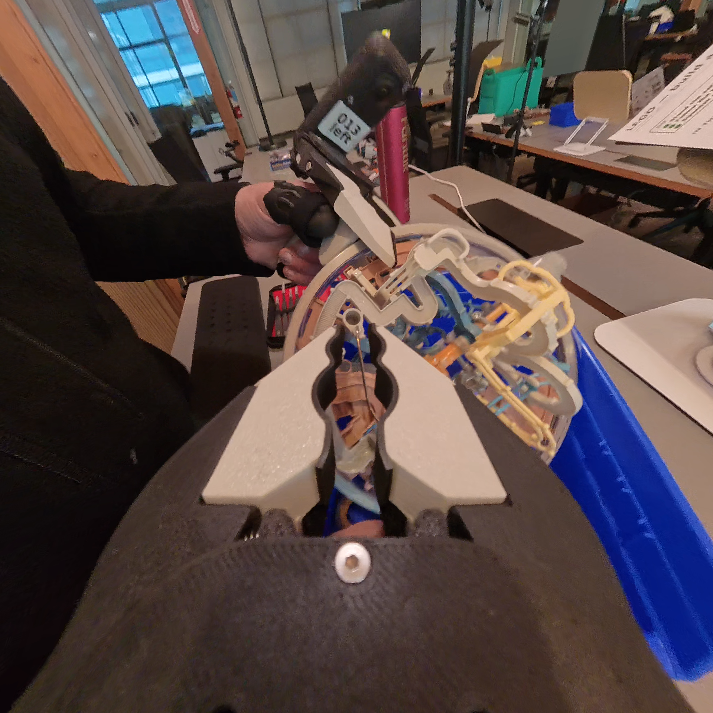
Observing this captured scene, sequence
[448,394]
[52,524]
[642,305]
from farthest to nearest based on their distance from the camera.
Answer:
[642,305] → [52,524] → [448,394]

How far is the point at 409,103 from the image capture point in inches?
96.25

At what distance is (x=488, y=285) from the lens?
15.1 cm

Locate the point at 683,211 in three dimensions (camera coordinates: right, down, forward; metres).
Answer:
(2.181, -0.971, 1.997)

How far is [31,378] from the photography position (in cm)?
14.8

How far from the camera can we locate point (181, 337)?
0.482 m

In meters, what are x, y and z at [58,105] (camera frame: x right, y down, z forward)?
(-0.592, -0.500, 0.595)

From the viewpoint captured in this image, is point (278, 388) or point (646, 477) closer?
point (278, 388)

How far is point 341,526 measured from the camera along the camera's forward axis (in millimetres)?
207

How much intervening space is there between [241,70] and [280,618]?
21.888 feet

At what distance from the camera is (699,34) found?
2.648m

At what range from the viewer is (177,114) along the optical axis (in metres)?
4.829

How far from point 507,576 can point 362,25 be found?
7029 millimetres

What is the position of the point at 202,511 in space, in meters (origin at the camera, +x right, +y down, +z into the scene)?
(-0.031, 0.031, 0.060)

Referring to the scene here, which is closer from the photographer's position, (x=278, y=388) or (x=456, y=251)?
(x=278, y=388)

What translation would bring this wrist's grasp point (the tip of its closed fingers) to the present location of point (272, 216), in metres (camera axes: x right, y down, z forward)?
(-0.072, -0.104, 0.101)

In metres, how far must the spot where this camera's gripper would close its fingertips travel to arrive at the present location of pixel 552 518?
0.111

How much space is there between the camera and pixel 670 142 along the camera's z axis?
0.276m

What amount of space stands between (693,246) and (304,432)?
9.884 ft

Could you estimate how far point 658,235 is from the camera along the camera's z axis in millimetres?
2035

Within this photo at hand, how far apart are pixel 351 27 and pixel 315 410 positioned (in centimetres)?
697.0

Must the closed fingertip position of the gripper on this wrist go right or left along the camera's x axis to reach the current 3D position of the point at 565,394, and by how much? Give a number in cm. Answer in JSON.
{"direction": "right", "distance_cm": 11.0}

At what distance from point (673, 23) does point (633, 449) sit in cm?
762.4

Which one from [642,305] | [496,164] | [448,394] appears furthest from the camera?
[496,164]

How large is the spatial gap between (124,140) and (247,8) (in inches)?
130.11

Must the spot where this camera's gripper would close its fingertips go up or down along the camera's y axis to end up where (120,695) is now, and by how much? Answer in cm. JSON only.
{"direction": "down", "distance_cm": 5.7}
